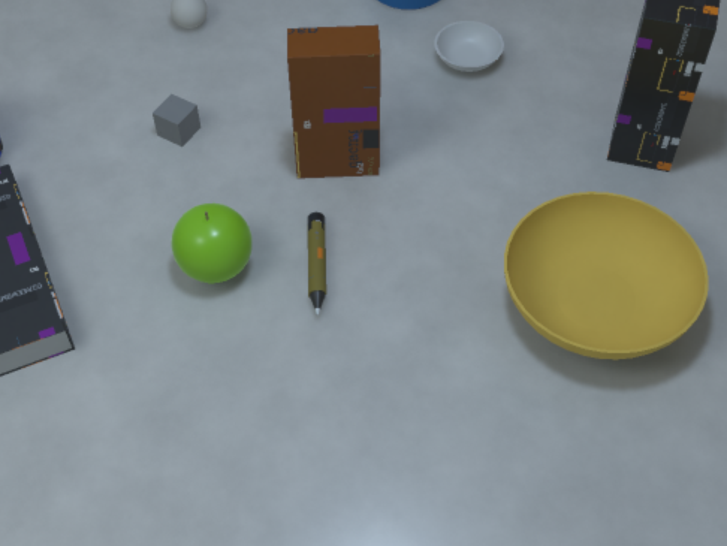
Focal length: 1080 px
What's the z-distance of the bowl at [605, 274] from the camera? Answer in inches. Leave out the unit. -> 41.1
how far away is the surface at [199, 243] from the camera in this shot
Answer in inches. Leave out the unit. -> 39.1
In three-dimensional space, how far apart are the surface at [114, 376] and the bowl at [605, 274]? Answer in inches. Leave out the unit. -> 18.6
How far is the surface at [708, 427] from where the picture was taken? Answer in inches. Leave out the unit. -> 37.4
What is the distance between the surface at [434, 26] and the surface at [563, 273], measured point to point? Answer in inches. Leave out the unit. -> 14.9
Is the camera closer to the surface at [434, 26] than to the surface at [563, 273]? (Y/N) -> N
